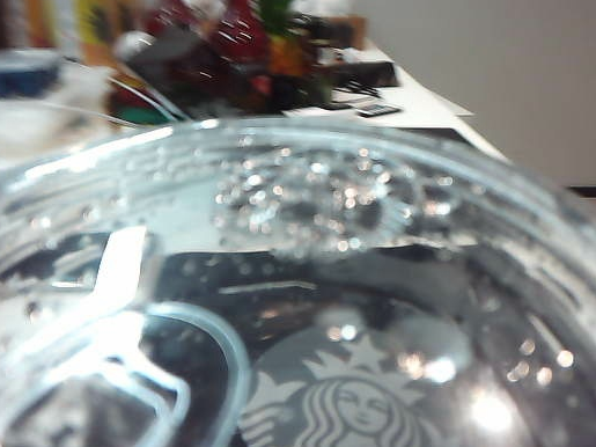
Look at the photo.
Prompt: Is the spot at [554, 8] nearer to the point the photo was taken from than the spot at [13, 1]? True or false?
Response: False.

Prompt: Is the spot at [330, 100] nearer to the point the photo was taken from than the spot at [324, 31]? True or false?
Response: True.

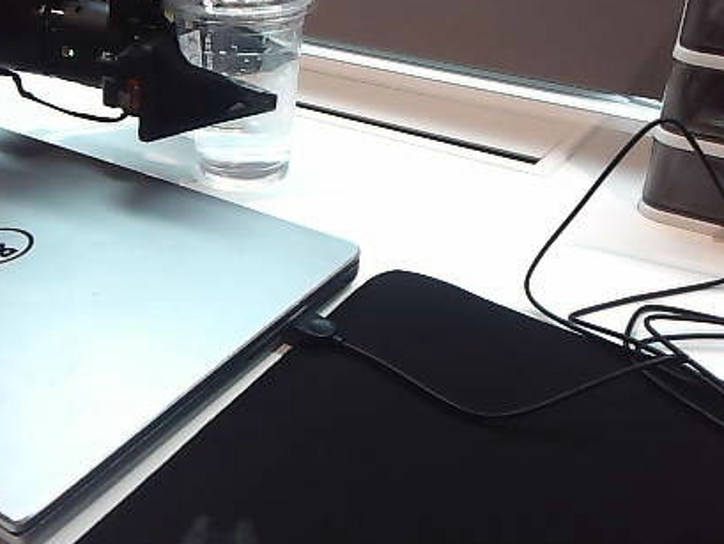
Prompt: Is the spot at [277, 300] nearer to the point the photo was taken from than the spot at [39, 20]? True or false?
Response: True.

